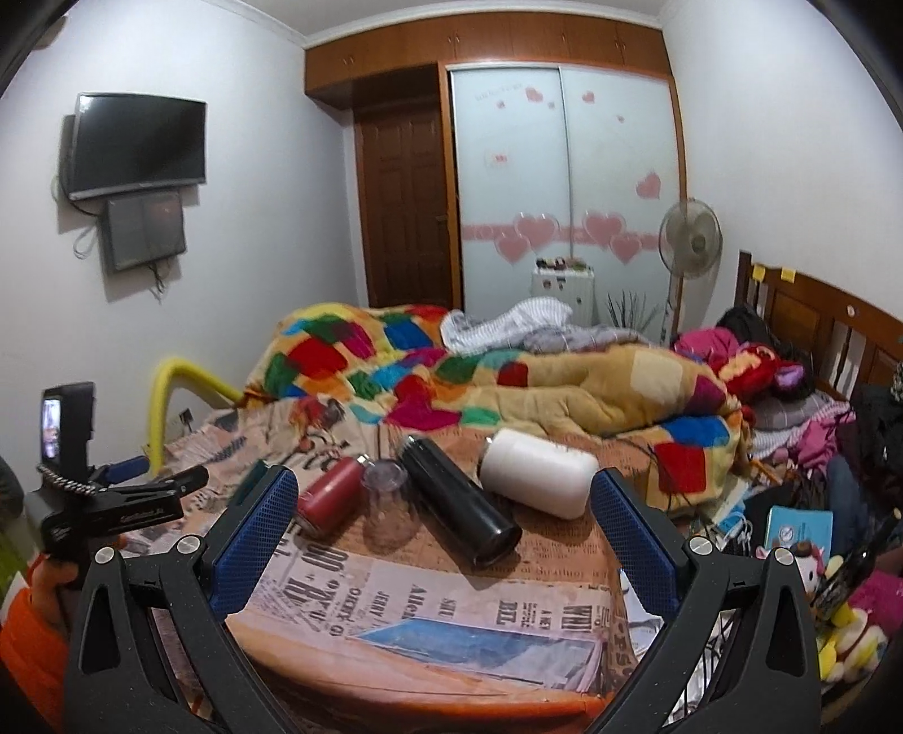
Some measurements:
If a line-scan sensor read this frame column by column starting from the left edge, which would it capture first, the yellow tube near (159, 399) or the white flask near (537, 472)?
1. the white flask
2. the yellow tube
2. the yellow tube
Someone says the red bottle near (328, 497) is farther from the camera than the yellow tube near (159, 399). Are they right?
1. yes
2. no
2. no
Should a gripper that must stay clear of the red bottle near (328, 497) avoid moving right from the white flask near (537, 472), as seen by the camera?
1. yes
2. no
2. no
If this image were mirrored left-to-right, would the red bottle near (328, 497) then be to the right or left of the yellow tube near (159, 399)?
1. left
2. right
1. left
